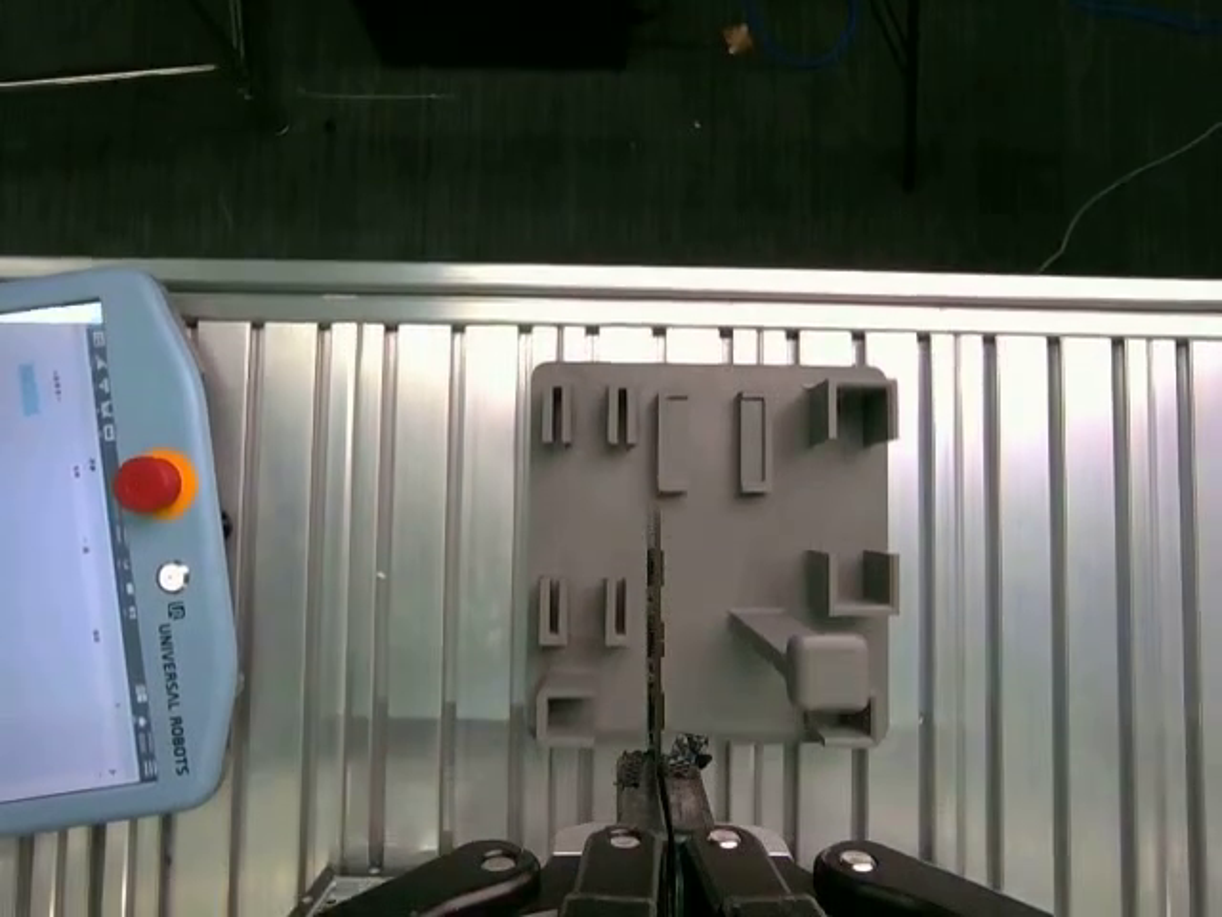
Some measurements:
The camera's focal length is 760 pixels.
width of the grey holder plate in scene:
199 millimetres
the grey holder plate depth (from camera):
429 millimetres
